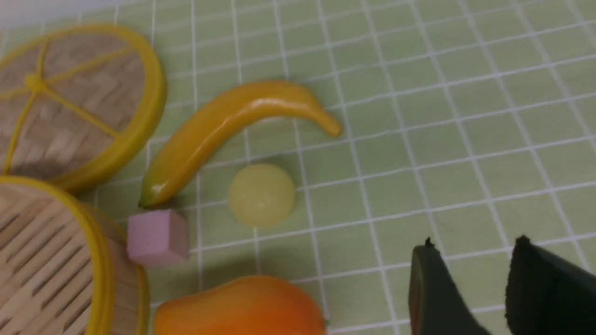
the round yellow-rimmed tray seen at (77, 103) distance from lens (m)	0.409
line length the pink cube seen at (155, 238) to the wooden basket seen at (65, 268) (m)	0.073
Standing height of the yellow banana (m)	0.035
